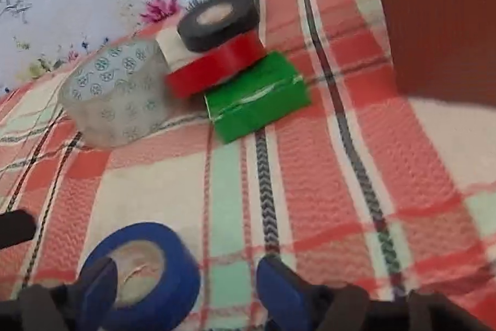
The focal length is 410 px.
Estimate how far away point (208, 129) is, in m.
0.263
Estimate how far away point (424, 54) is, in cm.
17.2
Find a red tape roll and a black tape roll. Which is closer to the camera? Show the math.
Red tape roll: pixel (218, 64), depth ≈ 25.1 cm
Black tape roll: pixel (209, 25), depth ≈ 34.3 cm
Depths: 25.1 < 34.3
Answer: red tape roll
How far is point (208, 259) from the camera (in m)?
0.186
